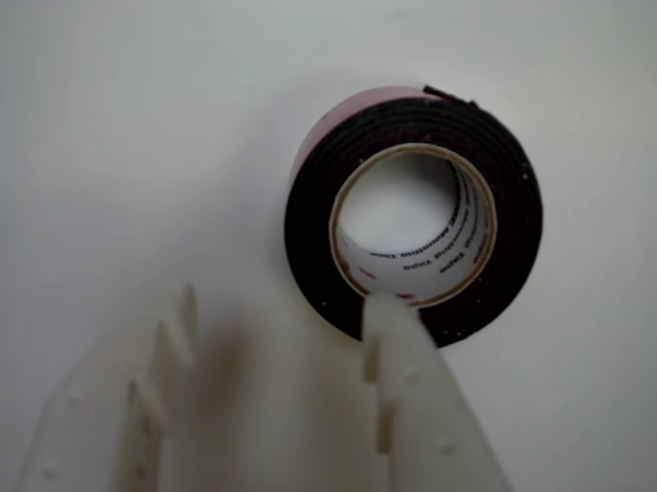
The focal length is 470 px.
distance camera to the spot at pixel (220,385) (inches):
6
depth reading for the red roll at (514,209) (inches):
5
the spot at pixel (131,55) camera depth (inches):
6
